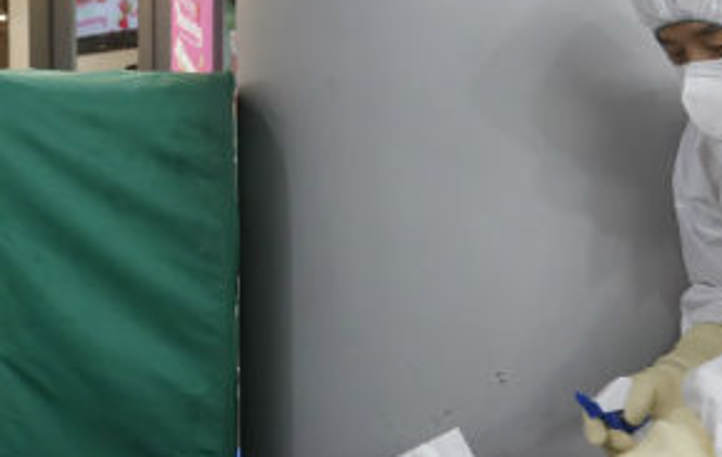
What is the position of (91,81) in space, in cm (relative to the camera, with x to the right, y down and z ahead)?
(-35, -19, 155)

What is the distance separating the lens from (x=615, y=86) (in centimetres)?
150

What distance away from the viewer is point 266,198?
1.63m

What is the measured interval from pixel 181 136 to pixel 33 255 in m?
0.25

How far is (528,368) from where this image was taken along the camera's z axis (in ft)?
4.87

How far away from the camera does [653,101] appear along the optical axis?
1.51m

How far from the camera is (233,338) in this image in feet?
5.04

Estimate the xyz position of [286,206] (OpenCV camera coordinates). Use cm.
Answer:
(-10, -3, 159)

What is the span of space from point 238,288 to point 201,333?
0.10m

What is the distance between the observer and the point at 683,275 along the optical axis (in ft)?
4.96

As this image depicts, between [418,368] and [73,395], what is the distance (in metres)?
0.45

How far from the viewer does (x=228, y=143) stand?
1.51m

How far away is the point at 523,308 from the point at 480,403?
0.13 m

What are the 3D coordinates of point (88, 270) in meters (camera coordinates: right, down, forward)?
(-0.35, 0.06, 1.55)

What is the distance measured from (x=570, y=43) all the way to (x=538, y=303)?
327 millimetres

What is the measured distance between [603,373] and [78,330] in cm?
68

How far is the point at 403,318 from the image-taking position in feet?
4.94

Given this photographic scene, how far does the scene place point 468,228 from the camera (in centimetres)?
149
